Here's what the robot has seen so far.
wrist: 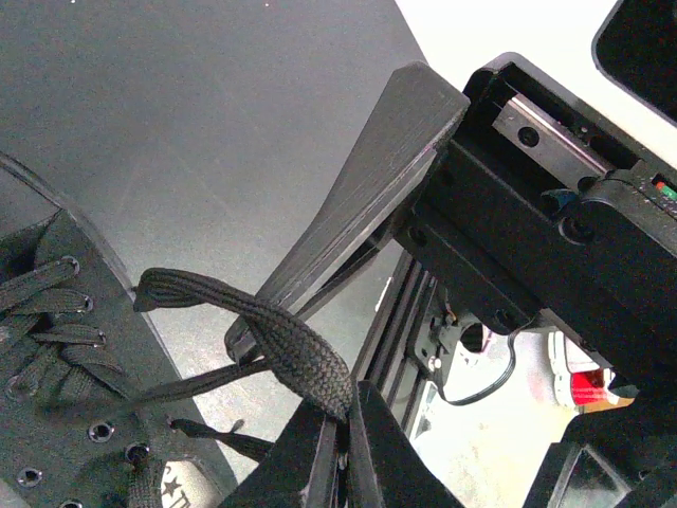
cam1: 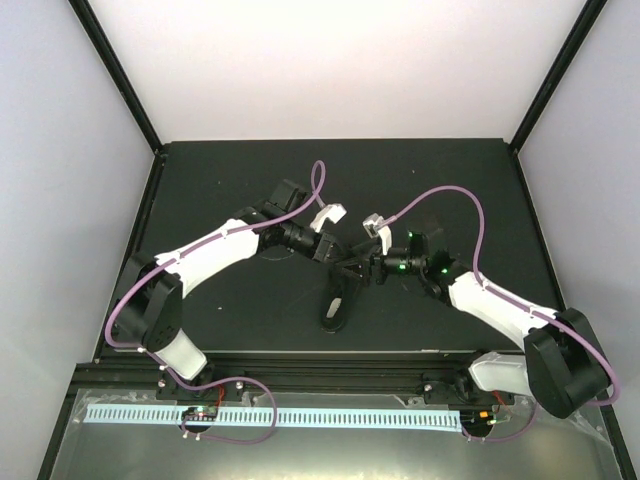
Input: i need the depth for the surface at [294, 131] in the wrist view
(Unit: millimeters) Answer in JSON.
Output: {"value_mm": 340}
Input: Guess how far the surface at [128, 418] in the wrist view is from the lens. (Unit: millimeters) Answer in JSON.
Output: {"value_mm": 169}
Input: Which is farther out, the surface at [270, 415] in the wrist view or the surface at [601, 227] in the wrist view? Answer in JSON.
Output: {"value": "surface at [270, 415] in the wrist view"}
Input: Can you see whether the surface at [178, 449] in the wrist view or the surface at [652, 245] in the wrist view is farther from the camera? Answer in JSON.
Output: {"value": "surface at [178, 449] in the wrist view"}
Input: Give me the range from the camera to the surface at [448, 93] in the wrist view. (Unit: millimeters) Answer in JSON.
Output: {"value_mm": 93}
